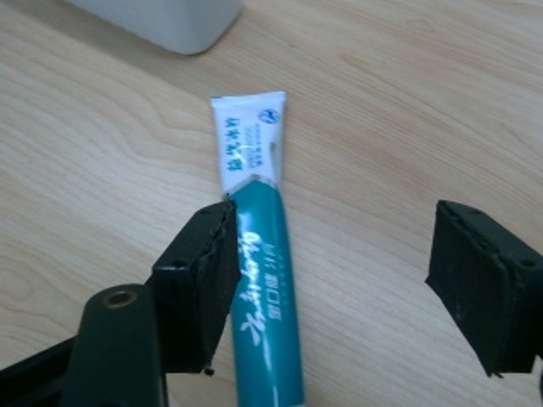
I'd like the distance from the camera to the tube at pixel <260, 255>. Use a full sentence.
The camera sees the tube at pixel <260, 255> at a depth of 7.1 inches.

Which one is farther, camera-wise: the point at <218, 50> or the point at <431, 358>? Use a full sentence.
From the camera's viewpoint, the farther of the point at <218, 50> and the point at <431, 358> is the point at <218, 50>.

The point at <291, 31> vs the point at <465, 199>: is the first one farther from the camera?
yes

Looking at this photo, what's the depth of the point at <182, 94>? Use a full sentence.
From the viewpoint of this photo, the point at <182, 94> is 9.7 inches away.

